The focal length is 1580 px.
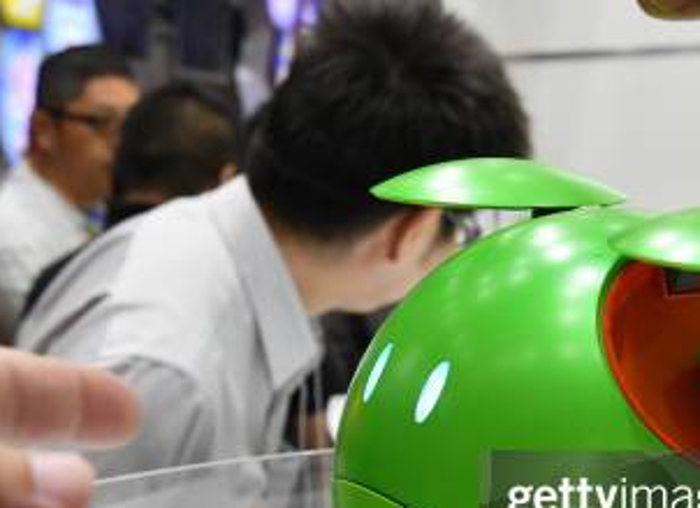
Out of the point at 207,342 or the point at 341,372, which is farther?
the point at 341,372

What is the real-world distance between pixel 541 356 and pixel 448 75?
1099 millimetres

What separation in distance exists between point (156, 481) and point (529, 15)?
6.89 ft

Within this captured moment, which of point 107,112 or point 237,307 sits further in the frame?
point 107,112

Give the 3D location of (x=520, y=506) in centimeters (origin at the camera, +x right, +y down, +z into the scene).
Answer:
(7, 10, 64)

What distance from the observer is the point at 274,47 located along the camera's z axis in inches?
323

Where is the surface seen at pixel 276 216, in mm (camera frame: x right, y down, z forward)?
(-82, -41, 1787)

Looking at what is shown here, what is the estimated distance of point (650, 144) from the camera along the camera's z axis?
300 cm

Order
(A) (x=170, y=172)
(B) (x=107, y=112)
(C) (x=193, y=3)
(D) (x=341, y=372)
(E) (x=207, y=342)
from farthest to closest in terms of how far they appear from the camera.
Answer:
(C) (x=193, y=3)
(B) (x=107, y=112)
(A) (x=170, y=172)
(D) (x=341, y=372)
(E) (x=207, y=342)

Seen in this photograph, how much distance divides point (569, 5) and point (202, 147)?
2.45 feet

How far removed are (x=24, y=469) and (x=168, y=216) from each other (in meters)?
1.36

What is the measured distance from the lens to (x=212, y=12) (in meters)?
7.46

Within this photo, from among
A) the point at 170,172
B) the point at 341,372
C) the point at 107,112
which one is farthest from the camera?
the point at 107,112

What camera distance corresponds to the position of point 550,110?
9.93 ft

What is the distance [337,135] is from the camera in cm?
171

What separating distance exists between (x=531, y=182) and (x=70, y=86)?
263 centimetres

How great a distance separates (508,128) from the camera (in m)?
1.72

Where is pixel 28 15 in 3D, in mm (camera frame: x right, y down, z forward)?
(-1097, -814, 5474)

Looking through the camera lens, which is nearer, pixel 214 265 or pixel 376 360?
pixel 376 360

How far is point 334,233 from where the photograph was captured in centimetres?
177

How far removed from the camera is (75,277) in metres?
1.82

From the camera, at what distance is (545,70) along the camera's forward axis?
301 cm

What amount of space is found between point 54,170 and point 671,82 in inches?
50.0
